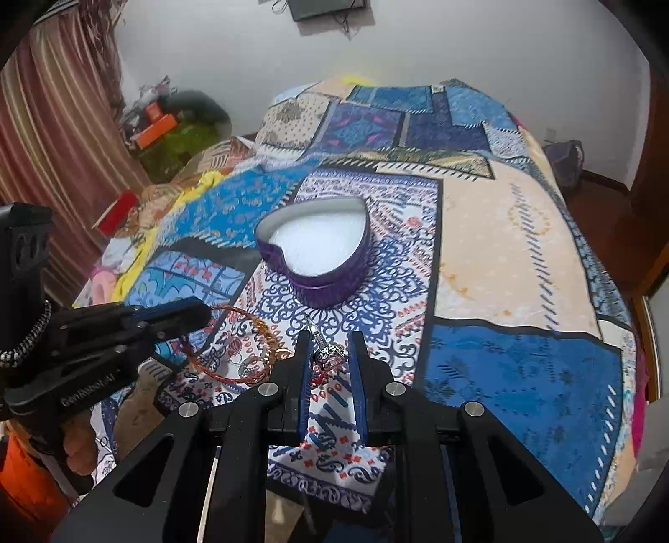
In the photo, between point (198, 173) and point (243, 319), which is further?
point (198, 173)

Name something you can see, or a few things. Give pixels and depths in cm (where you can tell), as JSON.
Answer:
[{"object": "silver earring", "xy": [328, 351]}, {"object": "patchwork bedspread", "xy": [502, 251], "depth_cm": 19.5}, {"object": "purple heart tin", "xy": [318, 255], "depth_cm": 19.6}]

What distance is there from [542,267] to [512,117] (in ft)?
2.070

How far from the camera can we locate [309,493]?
90 mm

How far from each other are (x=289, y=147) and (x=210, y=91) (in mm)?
1450

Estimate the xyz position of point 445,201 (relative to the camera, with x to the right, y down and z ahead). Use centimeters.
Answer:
(13.0, -8.2, 25.1)

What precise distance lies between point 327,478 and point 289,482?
0.063ft

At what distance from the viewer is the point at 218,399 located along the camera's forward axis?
15.4 cm

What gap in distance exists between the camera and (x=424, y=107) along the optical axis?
573 millimetres

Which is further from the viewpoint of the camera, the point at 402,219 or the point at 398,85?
the point at 398,85

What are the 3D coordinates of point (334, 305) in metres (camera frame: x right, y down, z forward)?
(0.006, 0.022, 0.191)

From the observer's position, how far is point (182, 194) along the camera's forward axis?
2.039 feet

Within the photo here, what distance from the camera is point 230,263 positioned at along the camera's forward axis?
0.258m

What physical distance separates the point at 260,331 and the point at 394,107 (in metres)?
0.702

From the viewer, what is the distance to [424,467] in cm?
4.3

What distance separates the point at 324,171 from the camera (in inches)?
12.51

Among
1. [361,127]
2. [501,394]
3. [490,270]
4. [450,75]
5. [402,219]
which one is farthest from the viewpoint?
[450,75]

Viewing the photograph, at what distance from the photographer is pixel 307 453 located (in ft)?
0.369
